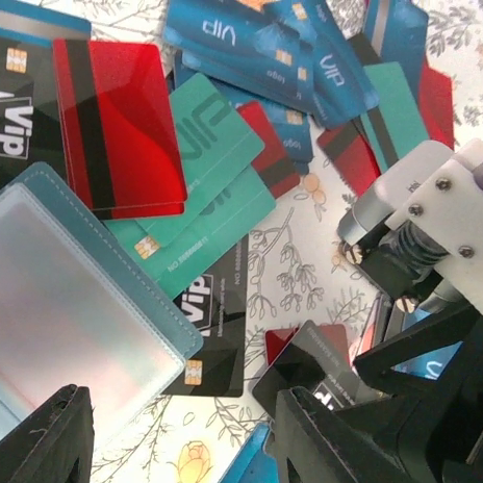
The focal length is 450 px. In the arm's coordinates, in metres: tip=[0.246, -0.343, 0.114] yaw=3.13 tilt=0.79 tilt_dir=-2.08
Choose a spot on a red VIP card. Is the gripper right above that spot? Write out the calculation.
Red VIP card: pixel (119, 130)
Going straight down, the gripper lands at: (90, 388)
Error right in the picture ≈ 0.013 m
Error up in the picture ≈ 0.116 m
Picture right, in the arm's axes = (cos(yaw), sin(yaw)) = (cos(3.13), sin(3.13)) = (-1.000, 0.012)
Picture up, in the arm's axes = (-sin(yaw), cos(yaw)) = (-0.012, -1.000)
Move = error right × picture right + error up × picture up = 0.013 × (-1.000, 0.012) + 0.116 × (-0.012, -1.000) = (-0.014, -0.116) m
Goal = tip + move = (0.246, -0.343) + (-0.014, -0.116) = (0.232, -0.459) m
Length of the move = √((-0.014)² + (-0.116)²) = 0.117 m
Lined up (within 0.02 m)? 0.117 ≥ 0.02, so no
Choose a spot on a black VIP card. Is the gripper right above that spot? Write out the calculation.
Black VIP card: pixel (2, 134)
Going straight down, the gripper lands at: (90, 388)
Error right in the picture ≈ -0.038 m
Error up in the picture ≈ 0.106 m
Picture right, in the arm's axes = (cos(yaw), sin(yaw)) = (cos(3.13), sin(3.13)) = (-1.000, 0.012)
Picture up, in the arm's axes = (-sin(yaw), cos(yaw)) = (-0.012, -1.000)
Move = error right × picture right + error up × picture up = -0.038 × (-1.000, 0.012) + 0.106 × (-0.012, -1.000) = (0.037, -0.106) m
Goal = tip + move = (0.246, -0.343) + (0.037, -0.106) = (0.283, -0.449) m
Length of the move = √(0.037² + (-0.106)²) = 0.112 m
Lined up (within 0.02 m)? 0.112 ≥ 0.02, so no
